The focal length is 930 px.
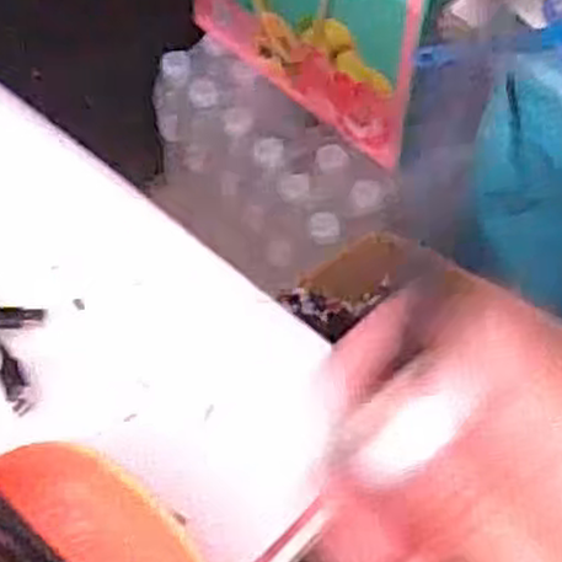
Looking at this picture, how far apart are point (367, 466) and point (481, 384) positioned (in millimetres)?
30

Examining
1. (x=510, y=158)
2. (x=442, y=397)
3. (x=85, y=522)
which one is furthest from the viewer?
(x=510, y=158)

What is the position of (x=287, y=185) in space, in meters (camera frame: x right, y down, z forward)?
(0.006, -0.100, 0.974)

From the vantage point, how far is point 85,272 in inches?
21.42

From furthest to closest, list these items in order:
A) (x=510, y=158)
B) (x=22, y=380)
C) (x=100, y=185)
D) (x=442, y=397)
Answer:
(x=510, y=158) → (x=100, y=185) → (x=22, y=380) → (x=442, y=397)

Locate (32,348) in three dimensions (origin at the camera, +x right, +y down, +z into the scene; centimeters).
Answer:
(-13.7, 3.7, 51.2)

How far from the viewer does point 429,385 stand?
0.640 ft

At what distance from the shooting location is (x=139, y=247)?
0.56m

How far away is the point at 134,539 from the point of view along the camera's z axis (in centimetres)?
44.8

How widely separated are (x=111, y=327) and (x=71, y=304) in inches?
1.11

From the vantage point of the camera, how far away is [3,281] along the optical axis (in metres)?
0.54

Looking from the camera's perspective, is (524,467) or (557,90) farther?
(557,90)

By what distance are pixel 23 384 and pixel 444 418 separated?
0.35 meters

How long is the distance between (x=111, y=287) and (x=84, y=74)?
1.653 ft

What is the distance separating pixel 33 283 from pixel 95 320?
4.5 cm

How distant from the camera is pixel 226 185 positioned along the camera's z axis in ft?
3.48

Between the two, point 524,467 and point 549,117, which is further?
point 549,117

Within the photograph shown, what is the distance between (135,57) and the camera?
3.318 ft

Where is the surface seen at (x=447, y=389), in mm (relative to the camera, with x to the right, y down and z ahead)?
(35, 23, 194)

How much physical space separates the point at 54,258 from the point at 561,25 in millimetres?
360

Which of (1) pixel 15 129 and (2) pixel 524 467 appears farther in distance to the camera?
(1) pixel 15 129

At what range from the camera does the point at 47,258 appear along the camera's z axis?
549mm

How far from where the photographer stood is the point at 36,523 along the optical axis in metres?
0.44
